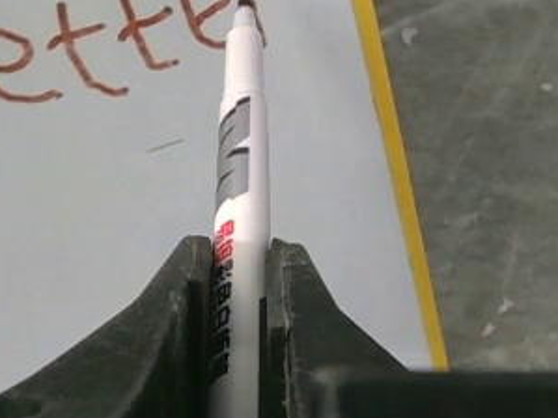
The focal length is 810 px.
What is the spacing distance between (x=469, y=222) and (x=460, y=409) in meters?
0.374

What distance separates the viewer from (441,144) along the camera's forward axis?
40.9 cm

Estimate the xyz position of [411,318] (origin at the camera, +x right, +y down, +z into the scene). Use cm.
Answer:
(5.0, 4.0, 30.7)

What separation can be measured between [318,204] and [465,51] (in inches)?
7.67

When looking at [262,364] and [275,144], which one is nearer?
[262,364]

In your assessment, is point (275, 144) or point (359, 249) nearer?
point (275, 144)

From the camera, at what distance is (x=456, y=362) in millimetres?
384

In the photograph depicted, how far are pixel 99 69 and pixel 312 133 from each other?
0.068m

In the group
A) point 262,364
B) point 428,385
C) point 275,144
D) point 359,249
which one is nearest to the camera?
point 428,385

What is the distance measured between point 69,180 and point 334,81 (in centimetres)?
8.5

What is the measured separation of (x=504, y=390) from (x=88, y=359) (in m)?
0.067

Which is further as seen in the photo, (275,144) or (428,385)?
(275,144)

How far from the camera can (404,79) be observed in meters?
0.419

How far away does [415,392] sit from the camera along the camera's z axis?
3.5cm

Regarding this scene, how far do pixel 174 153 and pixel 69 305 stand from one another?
0.065 meters

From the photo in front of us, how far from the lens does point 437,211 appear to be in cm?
40.1

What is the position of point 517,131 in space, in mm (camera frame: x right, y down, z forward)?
(122, -40, 411)

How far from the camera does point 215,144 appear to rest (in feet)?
0.812

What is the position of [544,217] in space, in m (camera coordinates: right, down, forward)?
(0.130, 0.004, 0.399)

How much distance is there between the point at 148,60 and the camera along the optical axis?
0.747 feet

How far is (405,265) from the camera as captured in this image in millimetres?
292

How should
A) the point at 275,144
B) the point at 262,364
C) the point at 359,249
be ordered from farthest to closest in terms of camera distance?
the point at 359,249, the point at 275,144, the point at 262,364

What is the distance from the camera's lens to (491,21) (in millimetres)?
427
